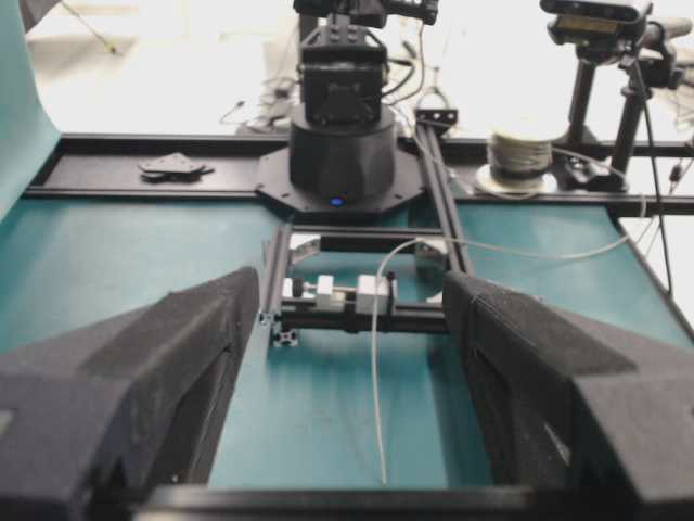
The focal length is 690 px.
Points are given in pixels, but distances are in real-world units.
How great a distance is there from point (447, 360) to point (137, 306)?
28.2 cm

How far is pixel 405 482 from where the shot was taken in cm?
46.7

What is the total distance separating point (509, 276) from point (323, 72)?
0.932ft

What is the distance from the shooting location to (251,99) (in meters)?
2.61

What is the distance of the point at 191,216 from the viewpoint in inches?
30.40

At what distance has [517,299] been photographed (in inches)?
5.29

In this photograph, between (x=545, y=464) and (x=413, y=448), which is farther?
(x=413, y=448)

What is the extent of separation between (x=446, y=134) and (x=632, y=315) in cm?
42.7

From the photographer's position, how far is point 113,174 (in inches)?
33.71

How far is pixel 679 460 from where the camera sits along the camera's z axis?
0.291 feet

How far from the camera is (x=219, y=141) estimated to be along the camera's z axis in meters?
0.91

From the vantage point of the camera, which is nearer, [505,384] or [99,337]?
[99,337]

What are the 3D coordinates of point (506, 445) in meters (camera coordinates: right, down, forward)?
(0.032, 0.035, 0.128)

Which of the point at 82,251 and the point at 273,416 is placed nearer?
the point at 273,416

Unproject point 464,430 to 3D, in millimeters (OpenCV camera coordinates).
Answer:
(95, 128, 508)

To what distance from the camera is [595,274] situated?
68.7 centimetres

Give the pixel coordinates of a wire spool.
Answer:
(521,152)

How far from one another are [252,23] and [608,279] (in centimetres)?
306.1
